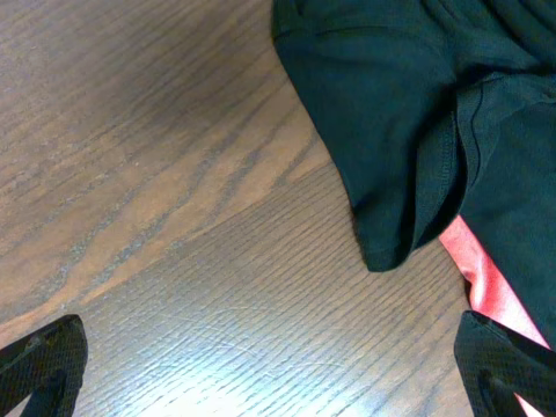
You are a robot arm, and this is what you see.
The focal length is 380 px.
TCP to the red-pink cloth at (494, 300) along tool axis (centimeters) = 13.1
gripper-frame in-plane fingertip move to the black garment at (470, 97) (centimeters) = right 12.7, then up 3.6
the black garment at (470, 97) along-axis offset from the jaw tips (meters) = 0.172
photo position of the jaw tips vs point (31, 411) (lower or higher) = higher
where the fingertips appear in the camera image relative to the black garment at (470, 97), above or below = below
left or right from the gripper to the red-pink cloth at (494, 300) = right
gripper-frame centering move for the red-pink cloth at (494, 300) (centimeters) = right 15.1, then down 9.0
